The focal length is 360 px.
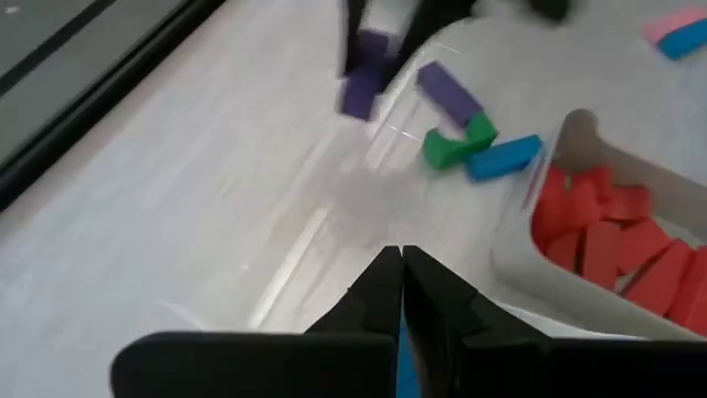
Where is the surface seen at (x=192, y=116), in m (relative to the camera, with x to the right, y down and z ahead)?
(-0.166, -0.087, 0.360)

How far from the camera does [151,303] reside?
290 mm

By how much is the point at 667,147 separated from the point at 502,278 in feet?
0.826

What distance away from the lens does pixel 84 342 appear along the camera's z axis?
277 millimetres

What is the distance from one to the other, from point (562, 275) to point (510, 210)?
0.086 metres

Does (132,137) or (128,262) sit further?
(132,137)

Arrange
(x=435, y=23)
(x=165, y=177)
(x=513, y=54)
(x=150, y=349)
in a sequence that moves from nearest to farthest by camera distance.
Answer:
(x=150, y=349) < (x=435, y=23) < (x=165, y=177) < (x=513, y=54)

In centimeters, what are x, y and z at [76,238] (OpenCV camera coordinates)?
(-24.3, 3.1, 30.7)

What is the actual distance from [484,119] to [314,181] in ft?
0.560

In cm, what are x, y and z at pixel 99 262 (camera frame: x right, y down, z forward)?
(-21.8, 5.1, 30.0)

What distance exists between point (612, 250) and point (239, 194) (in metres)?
0.328

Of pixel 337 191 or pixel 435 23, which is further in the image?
pixel 337 191

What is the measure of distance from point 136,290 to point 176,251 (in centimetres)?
4.2

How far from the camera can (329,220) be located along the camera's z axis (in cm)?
32.5

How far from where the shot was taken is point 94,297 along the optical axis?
28.9 centimetres

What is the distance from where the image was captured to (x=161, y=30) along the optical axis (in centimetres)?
37.9

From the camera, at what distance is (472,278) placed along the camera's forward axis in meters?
0.312

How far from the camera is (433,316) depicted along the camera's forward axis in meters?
0.069

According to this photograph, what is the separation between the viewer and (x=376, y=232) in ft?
1.060

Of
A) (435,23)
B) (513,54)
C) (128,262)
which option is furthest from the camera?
(513,54)

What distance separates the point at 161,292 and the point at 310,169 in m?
0.166

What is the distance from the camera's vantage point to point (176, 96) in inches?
14.48

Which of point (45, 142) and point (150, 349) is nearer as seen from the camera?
point (150, 349)
